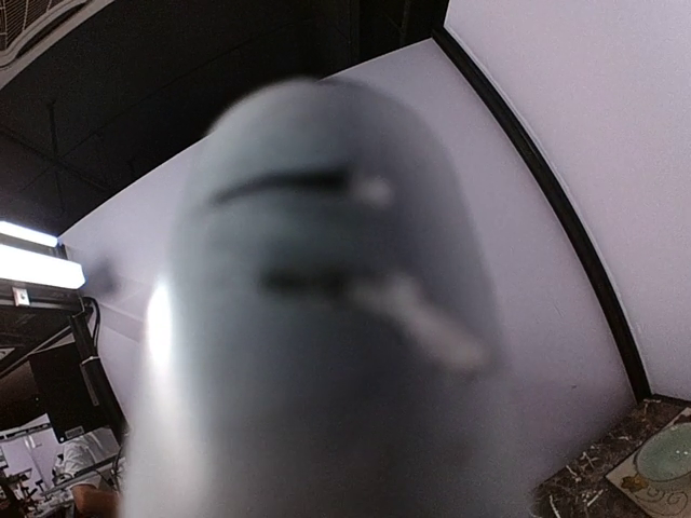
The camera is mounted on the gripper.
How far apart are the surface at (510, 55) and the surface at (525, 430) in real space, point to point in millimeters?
718
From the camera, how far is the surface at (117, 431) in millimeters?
617
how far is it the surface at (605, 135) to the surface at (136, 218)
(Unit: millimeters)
897
